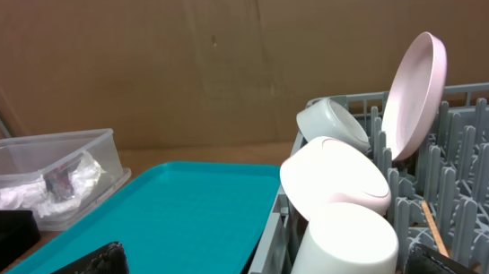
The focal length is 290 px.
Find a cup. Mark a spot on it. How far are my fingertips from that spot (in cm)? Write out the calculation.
Where the fingertips would meet: pixel (264, 258), depth ≈ 9.5 cm
Cup: pixel (344, 255), depth ≈ 16.6 cm
Ahead = object depth − fingertip depth = 16.6 − 9.5 = 7.1 cm
Right of the fingertips ≈ 4.6 cm
Down from the fingertips ≈ 2.5 cm
Distance = √(ahead² + right² + down²) = √(7.1² + 4.6² + 2.5²) = 8.8 cm
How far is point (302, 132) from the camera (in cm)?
40.6
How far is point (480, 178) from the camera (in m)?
0.332
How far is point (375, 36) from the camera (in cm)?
52.1
